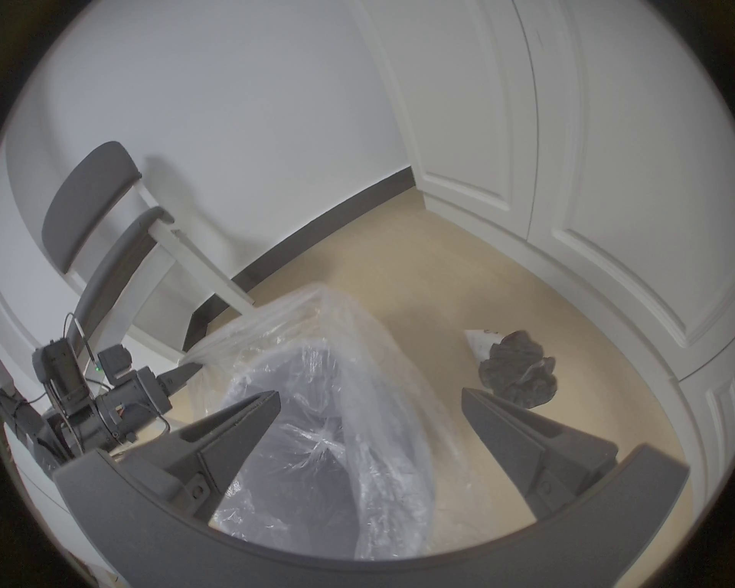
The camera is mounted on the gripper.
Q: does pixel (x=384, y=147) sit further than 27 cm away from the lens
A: Yep
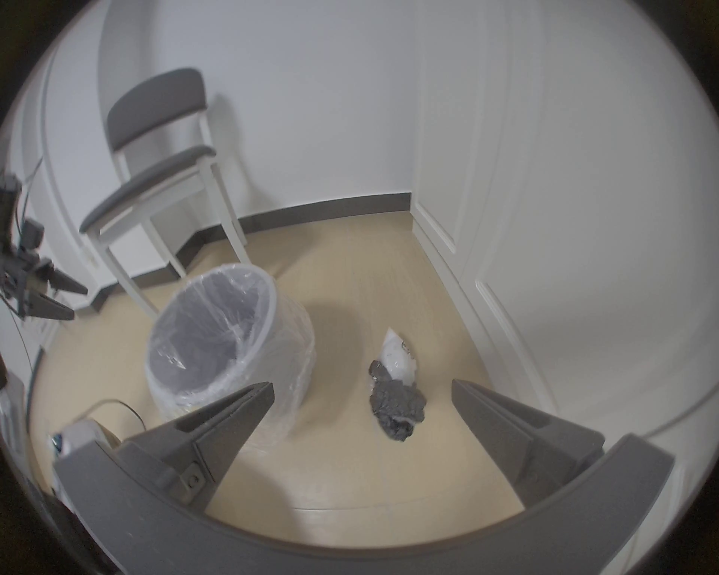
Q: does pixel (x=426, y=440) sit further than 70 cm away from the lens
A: Nope
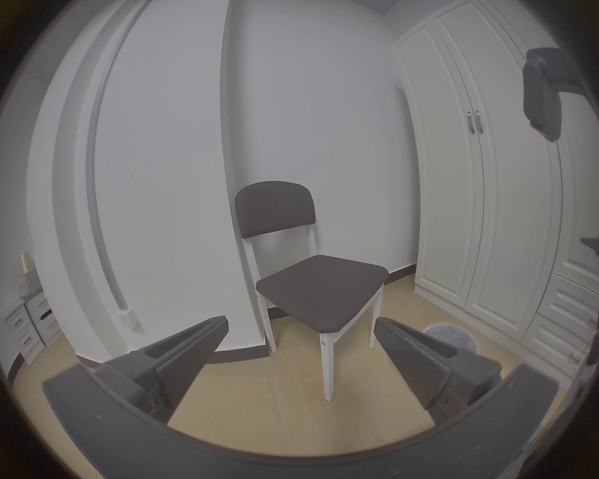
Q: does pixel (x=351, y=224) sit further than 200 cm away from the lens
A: Nope
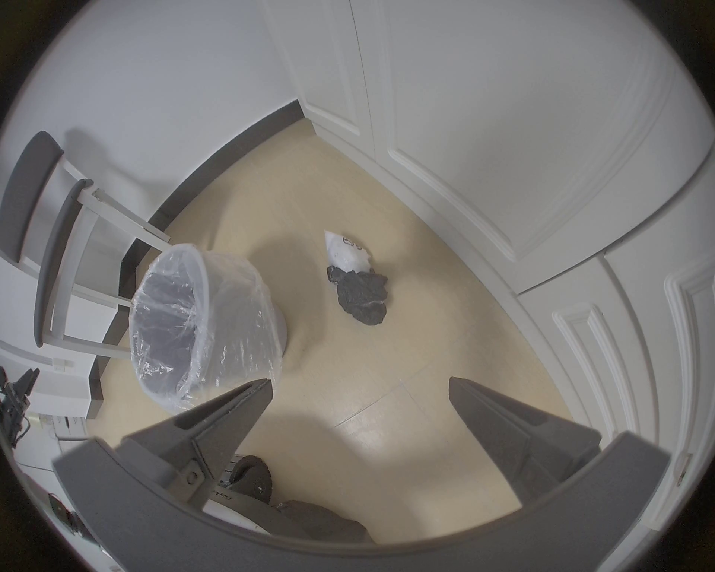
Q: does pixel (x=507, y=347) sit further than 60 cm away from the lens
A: Nope
